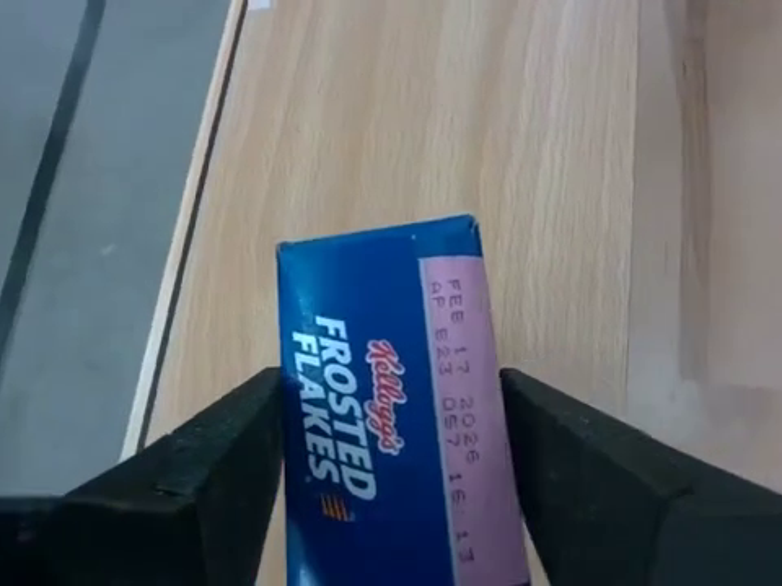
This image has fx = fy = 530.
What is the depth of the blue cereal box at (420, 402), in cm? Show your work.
Physical size ≈ 3.8 cm
Edge pixels: (283, 407), (500, 400)
Size in the image = √((500 − 283)² + (407 − 400)²) = 217 px
Depth = focal length × physical size ÷ size in the image = 530 × 3.8 ÷ 217 = 9.3 cm
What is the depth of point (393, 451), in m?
0.088
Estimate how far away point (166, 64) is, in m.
1.493
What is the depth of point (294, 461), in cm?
9.4
